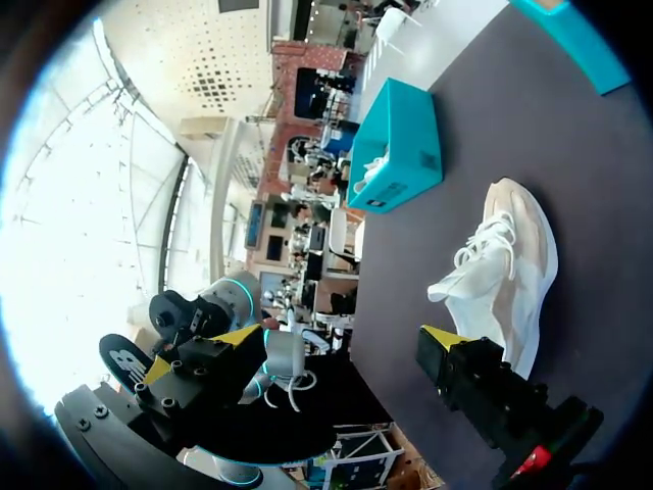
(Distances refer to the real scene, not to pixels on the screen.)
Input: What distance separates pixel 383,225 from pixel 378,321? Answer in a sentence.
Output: My estimate is 344 millimetres.
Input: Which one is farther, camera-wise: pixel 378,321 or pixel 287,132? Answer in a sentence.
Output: It would be pixel 287,132.
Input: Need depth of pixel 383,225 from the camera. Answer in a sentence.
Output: The depth is 773 millimetres.
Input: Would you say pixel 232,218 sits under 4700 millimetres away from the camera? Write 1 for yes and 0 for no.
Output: 0
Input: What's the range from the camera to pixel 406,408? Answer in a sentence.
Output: The camera is 422 millimetres from pixel 406,408.
